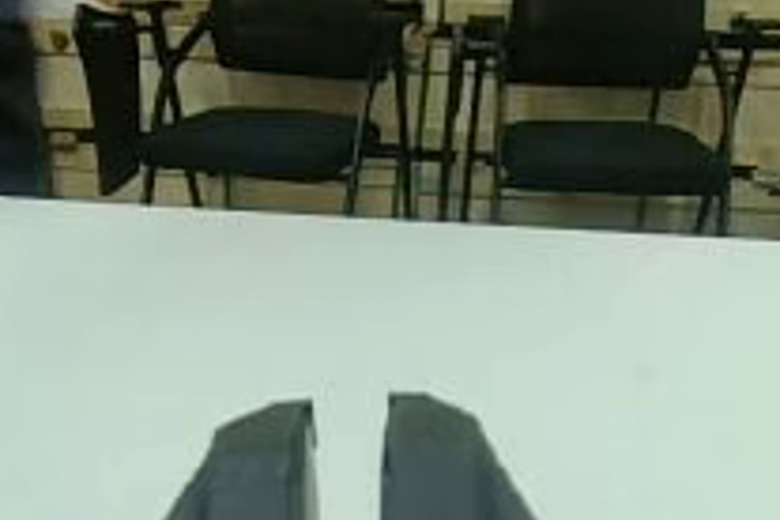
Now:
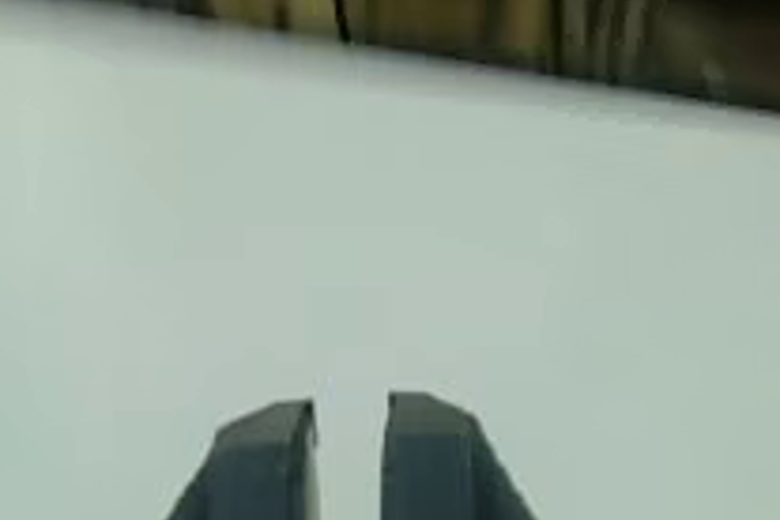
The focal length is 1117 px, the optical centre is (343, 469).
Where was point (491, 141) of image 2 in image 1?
[446, 275]
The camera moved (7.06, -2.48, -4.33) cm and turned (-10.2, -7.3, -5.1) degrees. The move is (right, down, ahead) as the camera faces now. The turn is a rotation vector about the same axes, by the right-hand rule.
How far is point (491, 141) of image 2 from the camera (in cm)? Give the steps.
Match in image 1: (446, 275)
Lens distortion: small
With the camera's turn undone = (446, 275) rotated by (10.2, 7.3, 5.1) degrees = (628, 72)
Shift in x = 628 - 491 = 137 px
Pixels from centre = 628 - 343 = 285 px
Depth = (focal length × move right - pixels from centre × move ahead) / shift = (1117 × 7.06 - 285 × (-4.33)) / 137 = (7886.02 - (-1234.05)) / 137 = 9120.07 / 137 = 66.6 cm
